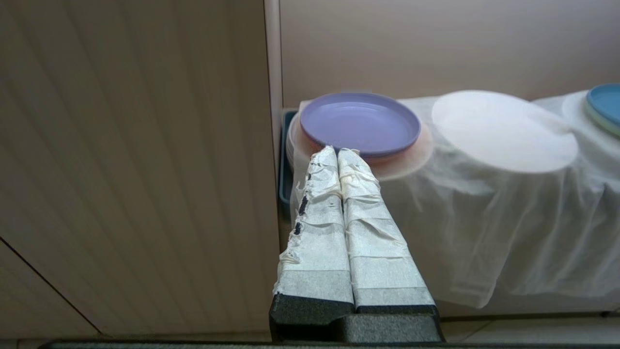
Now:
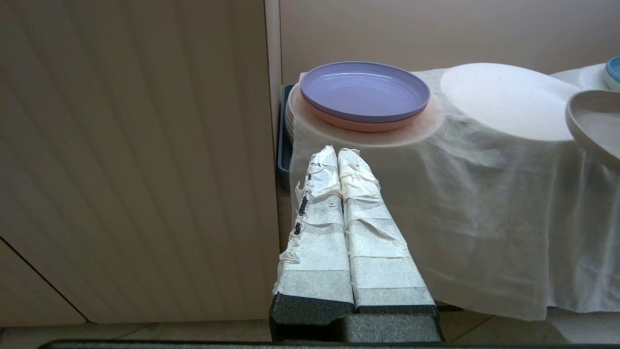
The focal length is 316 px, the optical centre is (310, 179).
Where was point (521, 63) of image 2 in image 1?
[510, 87]
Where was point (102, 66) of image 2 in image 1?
[125, 120]
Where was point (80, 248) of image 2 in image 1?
[96, 268]
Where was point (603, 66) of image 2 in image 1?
[584, 94]
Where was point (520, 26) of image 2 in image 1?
[508, 54]
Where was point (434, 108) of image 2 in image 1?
[425, 139]
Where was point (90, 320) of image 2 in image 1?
[100, 330]
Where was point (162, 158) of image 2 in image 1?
[175, 193]
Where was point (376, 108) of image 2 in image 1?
[371, 140]
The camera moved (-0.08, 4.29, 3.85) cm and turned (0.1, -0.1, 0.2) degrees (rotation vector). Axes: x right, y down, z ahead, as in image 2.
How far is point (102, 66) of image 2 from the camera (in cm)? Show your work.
In image 1: (125, 120)
Lens distortion: small
Without the rotation = (125, 120) rotated by (-0.1, 0.1, -0.2) degrees = (126, 121)
Shift in y = 121 - 66 = 55 px
Pixels from centre = 121 - 179 = -58 px
Depth = (focal length * move down - pixels from centre * move ahead) / shift = (316 * 4.29 - (-58) * 3.85) / 55 = (1355.64 - (-223.3)) / 55 = 1578.94 / 55 = 28.7 cm
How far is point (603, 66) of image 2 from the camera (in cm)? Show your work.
In image 1: (584, 94)
Lens distortion: small
Without the rotation = (584, 94) rotated by (-0.1, 0.1, -0.2) degrees = (585, 94)
Shift in y = 94 - 66 = 28 px
Pixels from centre = 94 - 179 = -85 px
Depth = (focal length * move down - pixels from centre * move ahead) / shift = (316 * 4.29 - (-85) * 3.85) / 28 = (1355.64 - (-327.25)) / 28 = 1682.89 / 28 = 60.1 cm
